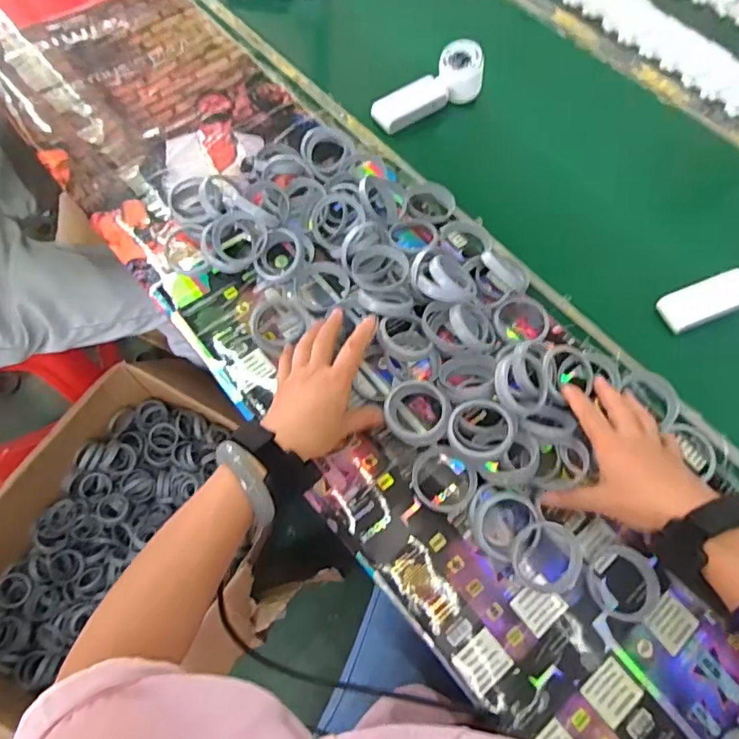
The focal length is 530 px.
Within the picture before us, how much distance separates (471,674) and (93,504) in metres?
0.917

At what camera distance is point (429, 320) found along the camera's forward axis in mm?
558

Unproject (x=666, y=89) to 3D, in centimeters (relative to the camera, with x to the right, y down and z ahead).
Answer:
(43.9, -41.5, 77.8)

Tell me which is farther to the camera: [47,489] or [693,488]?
[47,489]

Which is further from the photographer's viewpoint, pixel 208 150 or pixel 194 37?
pixel 194 37

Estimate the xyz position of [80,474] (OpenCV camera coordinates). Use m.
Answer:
(-0.584, 0.212, 1.064)

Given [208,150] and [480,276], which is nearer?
[480,276]

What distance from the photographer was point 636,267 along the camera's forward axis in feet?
3.457

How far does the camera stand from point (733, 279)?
592 mm

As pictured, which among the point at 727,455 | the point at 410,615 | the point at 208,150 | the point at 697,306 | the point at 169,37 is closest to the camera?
the point at 410,615

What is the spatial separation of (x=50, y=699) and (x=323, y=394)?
0.867 feet

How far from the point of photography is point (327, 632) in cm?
108.8

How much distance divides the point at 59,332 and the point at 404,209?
1.851 feet

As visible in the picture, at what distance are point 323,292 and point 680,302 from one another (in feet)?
1.308

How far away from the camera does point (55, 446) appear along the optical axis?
97.6cm

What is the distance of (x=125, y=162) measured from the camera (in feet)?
2.125

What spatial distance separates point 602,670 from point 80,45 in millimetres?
966

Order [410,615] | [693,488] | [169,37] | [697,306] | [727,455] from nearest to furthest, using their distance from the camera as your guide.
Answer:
[693,488], [410,615], [727,455], [697,306], [169,37]

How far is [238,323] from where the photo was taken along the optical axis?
0.561 m

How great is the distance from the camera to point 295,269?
57.9 centimetres

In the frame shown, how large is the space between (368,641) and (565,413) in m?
0.329

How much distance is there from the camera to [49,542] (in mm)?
1032

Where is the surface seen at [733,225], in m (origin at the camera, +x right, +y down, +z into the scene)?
(0.659, -0.261, 0.953)
